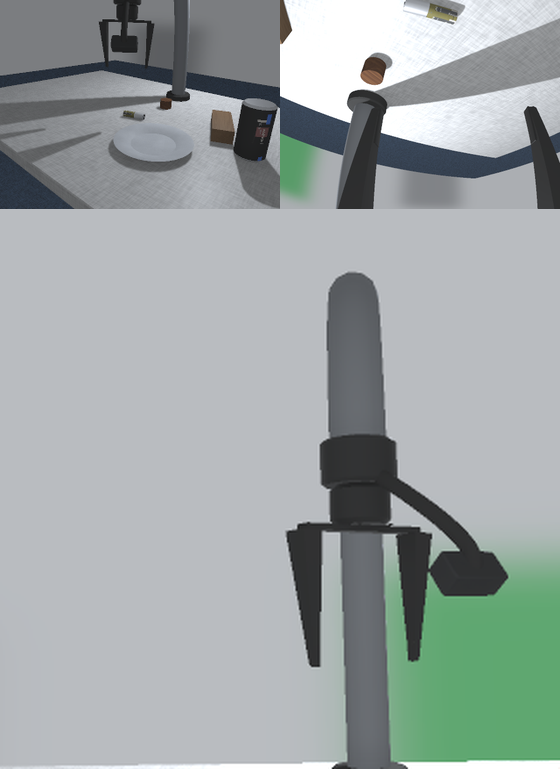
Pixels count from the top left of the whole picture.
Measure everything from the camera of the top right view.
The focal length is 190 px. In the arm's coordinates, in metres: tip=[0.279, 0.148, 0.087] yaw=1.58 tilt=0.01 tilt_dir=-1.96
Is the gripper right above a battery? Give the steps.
Battery: at (430, 10)
Going straight down, the gripper lands at: (449, 0)
Offset right in the picture ≈ -0.023 m
Offset up in the picture ≈ -0.004 m
Picture right, in the arm's axes = (cos(yaw), sin(yaw)) = (cos(1.58), sin(1.58)) = (-0.009, 1.000)
Picture up, in the arm's axes = (-sin(yaw), cos(yaw)) = (-1.000, -0.009)
Move = offset right * picture right + offset up * picture up = -0.023 * (-0.009, 1.000) + (-0.004) * (-1.000, -0.009) = (0.004, -0.023) m
Target = tip + move = (0.279, 0.148) + (0.004, -0.023) = (0.283, 0.125) m
Length of the move = sqrt(0.004^2 + (-0.023)^2) = 0.023 m
Lined up (within 0.02 m)? 0.023 >= 0.02, so no
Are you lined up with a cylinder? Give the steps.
Cylinder: at (373, 71)
Going straight down, the gripper lands at: (449, 0)
Offset right in the picture ≈ -0.114 m
Offset up in the picture ≈ -0.099 m
Picture right, in the arm's axes = (cos(yaw), sin(yaw)) = (cos(1.58), sin(1.58)) = (-0.009, 1.000)
Picture up, in the arm's axes = (-sin(yaw), cos(yaw)) = (-1.000, -0.009)
Move = offset right * picture right + offset up * picture up = -0.114 * (-0.009, 1.000) + (-0.099) * (-1.000, -0.009) = (0.100, -0.113) m
Target = tip + move = (0.279, 0.148) + (0.100, -0.113) = (0.379, 0.035) m
Length of the move = sqrt(0.100^2 + (-0.113)^2) = 0.151 m
Lined up (within 0.02 m)? 0.151 >= 0.02, so no
